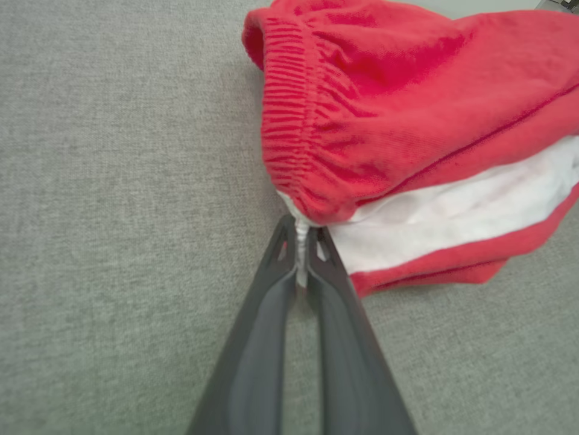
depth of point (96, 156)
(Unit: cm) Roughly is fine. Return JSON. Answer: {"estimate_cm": 11}
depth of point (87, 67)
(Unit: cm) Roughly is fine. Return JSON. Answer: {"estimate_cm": 13}
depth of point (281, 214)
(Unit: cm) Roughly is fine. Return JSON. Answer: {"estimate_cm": 12}
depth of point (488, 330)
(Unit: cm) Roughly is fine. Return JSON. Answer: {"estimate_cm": 12}
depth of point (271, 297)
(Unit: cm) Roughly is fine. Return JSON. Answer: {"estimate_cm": 7}
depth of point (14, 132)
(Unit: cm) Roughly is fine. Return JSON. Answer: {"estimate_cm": 11}
